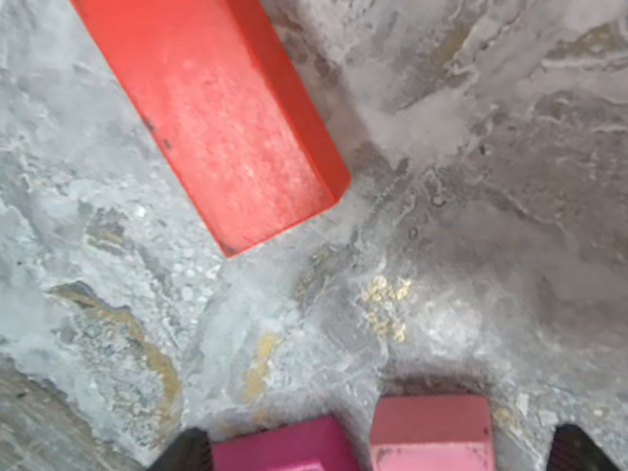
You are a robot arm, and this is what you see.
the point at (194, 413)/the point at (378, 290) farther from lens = The point at (194, 413)
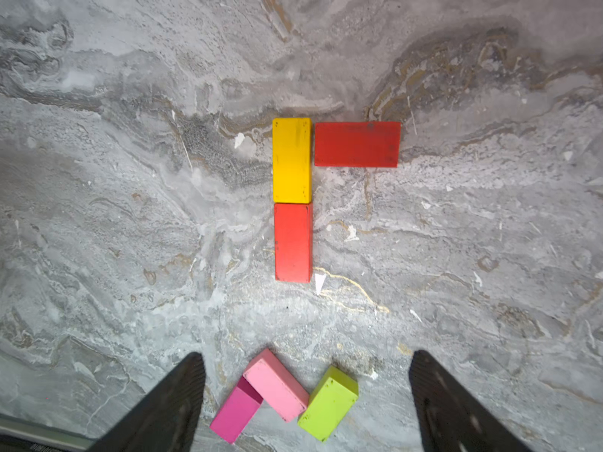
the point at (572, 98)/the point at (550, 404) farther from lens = The point at (550, 404)
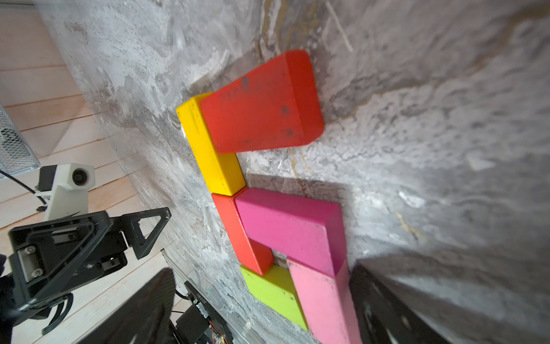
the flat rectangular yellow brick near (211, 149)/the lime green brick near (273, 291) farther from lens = The lime green brick
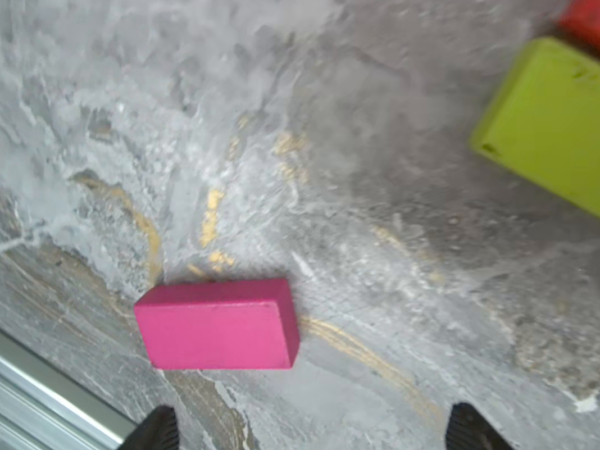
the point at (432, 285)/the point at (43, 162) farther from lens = The point at (43, 162)
